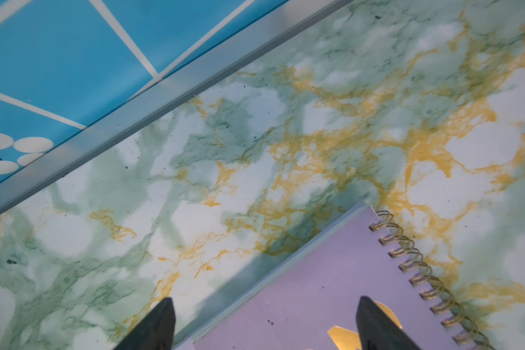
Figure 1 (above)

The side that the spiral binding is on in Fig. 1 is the right.
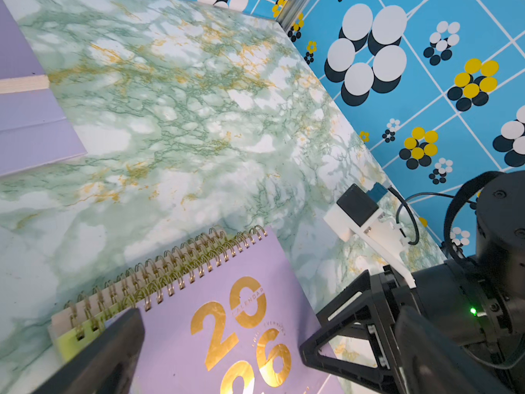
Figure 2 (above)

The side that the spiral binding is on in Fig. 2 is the left.
